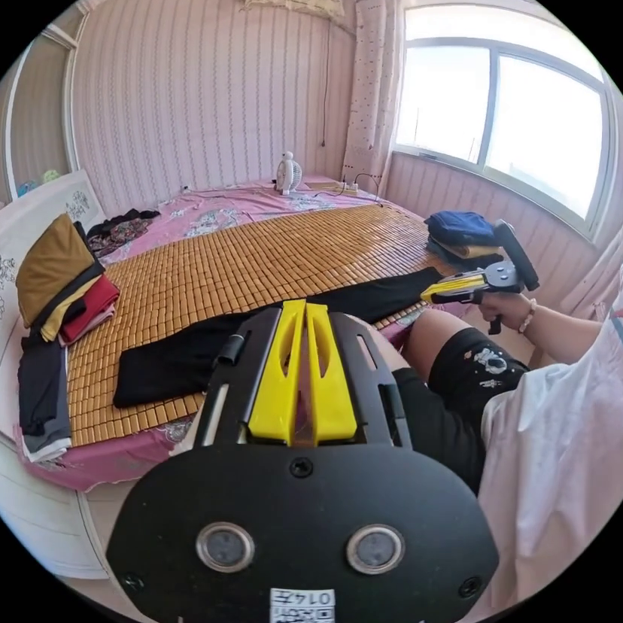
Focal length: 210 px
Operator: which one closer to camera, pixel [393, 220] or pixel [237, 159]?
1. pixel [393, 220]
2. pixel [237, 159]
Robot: 1. pixel [393, 220]
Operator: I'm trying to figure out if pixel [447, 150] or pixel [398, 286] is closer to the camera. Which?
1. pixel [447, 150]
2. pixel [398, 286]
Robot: 2. pixel [398, 286]
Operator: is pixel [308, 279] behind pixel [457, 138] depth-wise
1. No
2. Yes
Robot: 1. No
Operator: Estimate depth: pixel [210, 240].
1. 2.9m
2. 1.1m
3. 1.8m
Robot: 2. 1.1m
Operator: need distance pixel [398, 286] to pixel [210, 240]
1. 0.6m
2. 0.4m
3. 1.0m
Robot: 3. 1.0m
